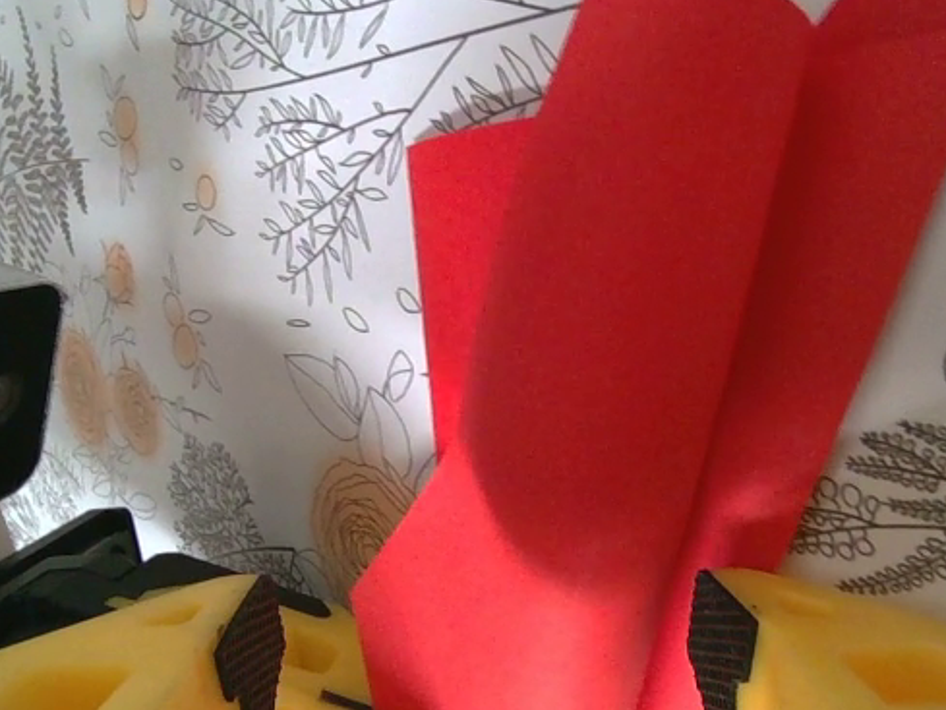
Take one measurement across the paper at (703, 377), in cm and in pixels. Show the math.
Actual size ≈ 4.3 cm
Opposite edges: (487, 286), (835, 433)
Size in the image = sqrt((835 - 487)^2 + (433 - 286)^2) = 378 px
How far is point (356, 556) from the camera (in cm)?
15.5
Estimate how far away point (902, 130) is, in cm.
7.5
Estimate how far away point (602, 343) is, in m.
0.084
